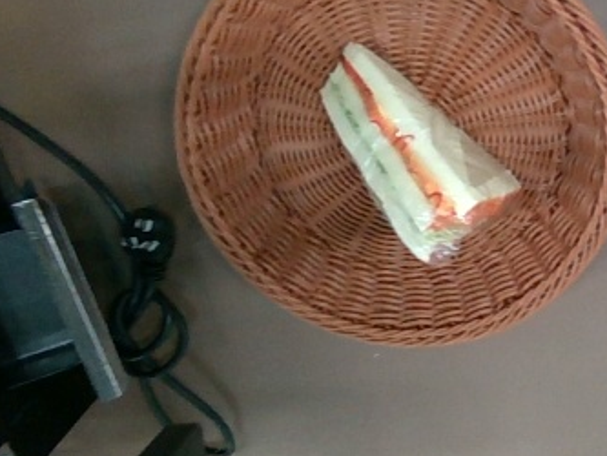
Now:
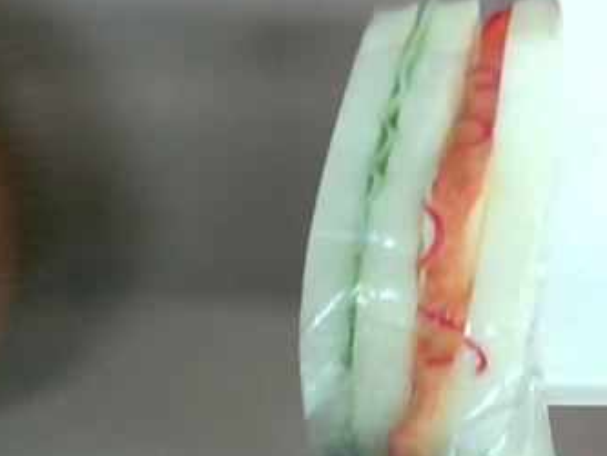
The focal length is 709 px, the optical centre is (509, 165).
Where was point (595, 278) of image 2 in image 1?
out of view
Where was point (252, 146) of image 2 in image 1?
out of view
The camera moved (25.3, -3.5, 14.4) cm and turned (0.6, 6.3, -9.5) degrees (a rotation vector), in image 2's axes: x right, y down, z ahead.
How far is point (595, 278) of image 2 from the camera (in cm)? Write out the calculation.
Same point in image 1: out of view, so can't triangulate
Depth: about 39.3 cm
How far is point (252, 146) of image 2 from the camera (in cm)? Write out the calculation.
Same point in image 1: out of view, so can't triangulate
Depth: about 36.3 cm
